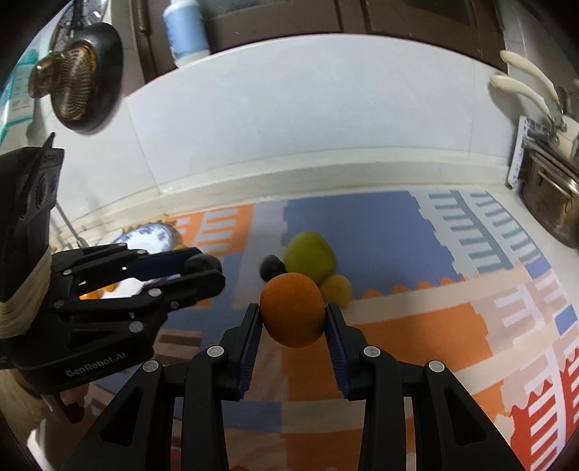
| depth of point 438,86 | 22.1 cm. |
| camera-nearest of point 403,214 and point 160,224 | Point 403,214. |
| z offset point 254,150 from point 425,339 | 16.8 cm. |
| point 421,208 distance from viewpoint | 27.6 cm. |
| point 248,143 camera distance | 31.1 cm. |
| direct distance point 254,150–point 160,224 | 20.0 cm. |
